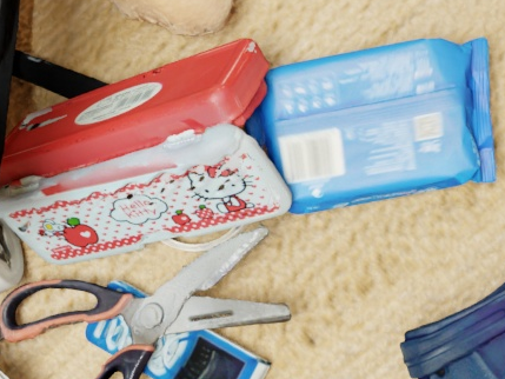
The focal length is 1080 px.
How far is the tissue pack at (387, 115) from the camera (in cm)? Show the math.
Endpoints: (246, 129), (490, 88)
Actual size ≈ 15.6 cm
Size in pixels = √((490 − 246)² + (129 − 88)²) = 247 px
Depth = focal length × actual size / size in pixels = 1080 × 15.6 / 247 = 68.2 cm
